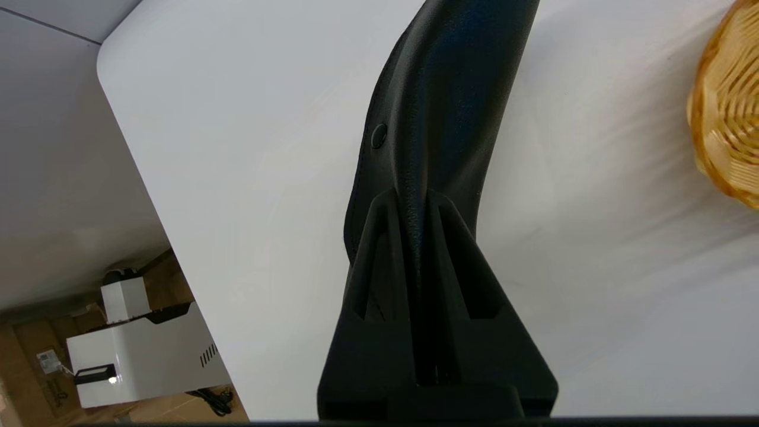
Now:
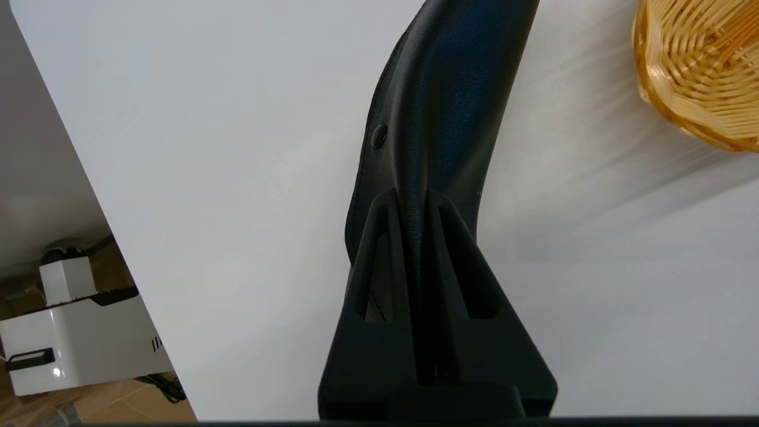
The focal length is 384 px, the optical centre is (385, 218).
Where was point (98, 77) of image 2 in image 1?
[172, 137]
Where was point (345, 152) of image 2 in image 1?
hidden
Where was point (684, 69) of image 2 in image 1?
[741, 134]
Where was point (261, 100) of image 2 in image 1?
[321, 159]
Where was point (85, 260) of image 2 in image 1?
[140, 280]
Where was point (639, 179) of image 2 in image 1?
[696, 237]
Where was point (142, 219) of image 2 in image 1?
[212, 266]
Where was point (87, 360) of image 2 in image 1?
[143, 375]
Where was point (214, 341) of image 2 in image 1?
[280, 381]
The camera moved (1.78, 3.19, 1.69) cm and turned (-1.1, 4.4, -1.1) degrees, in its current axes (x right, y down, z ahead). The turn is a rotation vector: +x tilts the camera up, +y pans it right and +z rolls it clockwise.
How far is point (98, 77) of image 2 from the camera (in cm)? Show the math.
In image 1: (172, 137)
Lens distortion: small
Corrected for the turn = (172, 137) rotated by (1.1, -4.4, 1.1) degrees = (132, 121)
Parallax in y = 121 - 77 = 44 px
Pixels from centre = 121 - 218 = -97 px
Depth = (focal length * move down - pixels from centre * move ahead) / parallax = (384 * 3.19 - (-97) * 1.69) / 44 = (1224.96 - (-163.93)) / 44 = 1388.89 / 44 = 31.6 cm
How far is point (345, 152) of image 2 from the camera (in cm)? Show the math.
In image 1: hidden, so can't triangulate
Estimated depth: about 25.5 cm
